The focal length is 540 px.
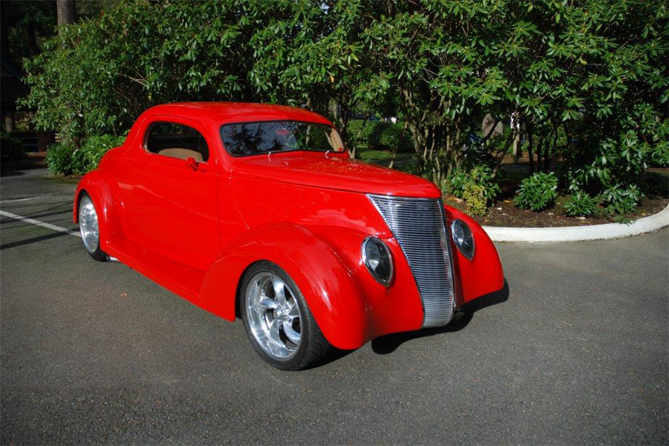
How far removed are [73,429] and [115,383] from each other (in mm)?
504

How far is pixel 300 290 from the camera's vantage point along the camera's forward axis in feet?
11.0

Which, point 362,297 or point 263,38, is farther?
point 263,38

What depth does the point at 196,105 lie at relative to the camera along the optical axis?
520cm

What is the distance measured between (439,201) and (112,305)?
2987 mm

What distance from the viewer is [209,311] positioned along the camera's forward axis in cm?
417

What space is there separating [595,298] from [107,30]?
9.22 m

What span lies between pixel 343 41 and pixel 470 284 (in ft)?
13.7

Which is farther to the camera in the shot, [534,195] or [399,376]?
[534,195]

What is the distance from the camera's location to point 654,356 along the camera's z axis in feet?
12.4

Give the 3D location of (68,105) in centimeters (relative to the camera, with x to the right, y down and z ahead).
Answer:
(-603, -265, 1224)

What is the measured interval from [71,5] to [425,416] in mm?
16534

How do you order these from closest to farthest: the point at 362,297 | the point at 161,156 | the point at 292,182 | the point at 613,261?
the point at 362,297 < the point at 292,182 < the point at 161,156 < the point at 613,261

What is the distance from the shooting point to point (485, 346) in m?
3.97

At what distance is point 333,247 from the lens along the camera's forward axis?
3.57 meters

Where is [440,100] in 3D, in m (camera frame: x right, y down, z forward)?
(1.67, -1.92, 8.49)

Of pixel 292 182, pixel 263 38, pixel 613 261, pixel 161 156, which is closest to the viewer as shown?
pixel 292 182

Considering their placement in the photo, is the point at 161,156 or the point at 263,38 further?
the point at 263,38

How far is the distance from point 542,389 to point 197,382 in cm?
217

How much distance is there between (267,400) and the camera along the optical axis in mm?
3227

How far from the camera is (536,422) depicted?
299cm

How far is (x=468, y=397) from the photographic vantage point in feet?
10.7

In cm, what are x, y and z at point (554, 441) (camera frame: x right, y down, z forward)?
(115, 114, 282)
